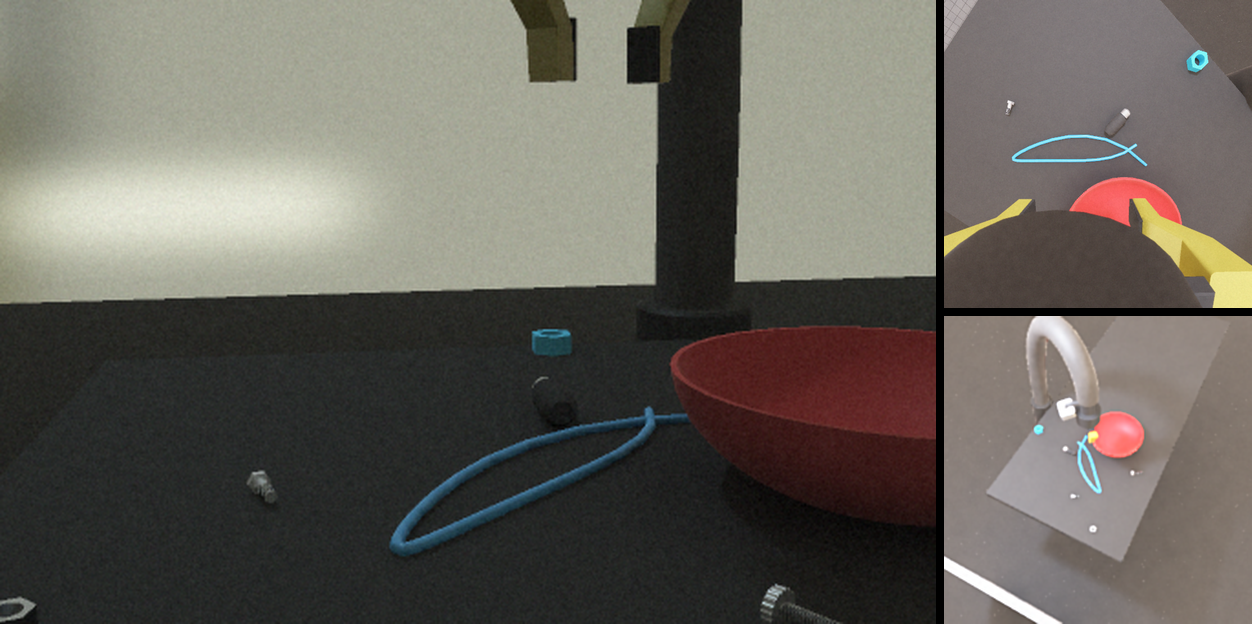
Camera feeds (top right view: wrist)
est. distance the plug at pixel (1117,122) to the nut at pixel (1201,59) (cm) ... 17.2
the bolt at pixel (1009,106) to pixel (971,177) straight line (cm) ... 15.3
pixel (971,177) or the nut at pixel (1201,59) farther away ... pixel (971,177)
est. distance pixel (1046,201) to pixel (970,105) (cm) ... 21.4
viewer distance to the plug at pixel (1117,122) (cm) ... 25.9
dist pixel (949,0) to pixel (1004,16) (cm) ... 35.9
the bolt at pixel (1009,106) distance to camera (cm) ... 26.5
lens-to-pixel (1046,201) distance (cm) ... 30.7
